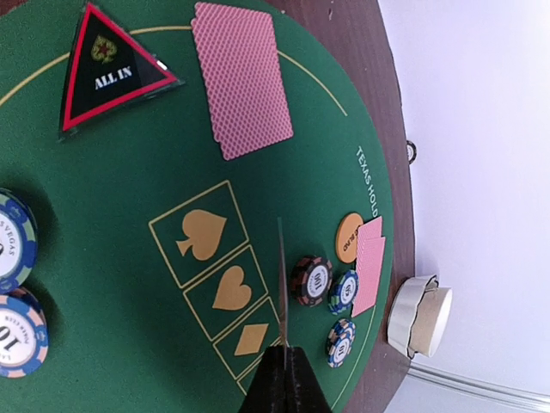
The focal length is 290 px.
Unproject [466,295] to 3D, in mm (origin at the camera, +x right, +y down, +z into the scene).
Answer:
(349, 170, 450)

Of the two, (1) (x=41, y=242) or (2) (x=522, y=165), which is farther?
(2) (x=522, y=165)

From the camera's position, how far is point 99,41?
9.9 cm

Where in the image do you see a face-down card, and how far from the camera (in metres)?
[241, 77], 0.170 metres

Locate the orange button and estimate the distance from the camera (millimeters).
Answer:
[348, 237], 269 millimeters

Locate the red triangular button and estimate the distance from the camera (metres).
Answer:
[107,73], 0.105 metres

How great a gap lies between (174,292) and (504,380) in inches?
28.84

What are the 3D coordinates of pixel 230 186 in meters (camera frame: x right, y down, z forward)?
(-0.029, -0.011, 0.173)

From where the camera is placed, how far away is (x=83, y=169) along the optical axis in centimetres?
11.1

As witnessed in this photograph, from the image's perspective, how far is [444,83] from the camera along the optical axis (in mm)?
340

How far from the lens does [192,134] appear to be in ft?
0.50

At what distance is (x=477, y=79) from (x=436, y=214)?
0.23 metres

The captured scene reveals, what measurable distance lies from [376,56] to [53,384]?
415mm

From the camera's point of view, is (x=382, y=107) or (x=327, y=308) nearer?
(x=327, y=308)

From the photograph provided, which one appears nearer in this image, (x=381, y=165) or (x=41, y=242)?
(x=41, y=242)

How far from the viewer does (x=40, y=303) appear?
0.10m

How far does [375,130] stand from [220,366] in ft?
0.92

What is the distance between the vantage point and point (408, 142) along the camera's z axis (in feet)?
1.36

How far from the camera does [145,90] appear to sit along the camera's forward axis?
119 millimetres

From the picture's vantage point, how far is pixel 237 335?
18.5 cm
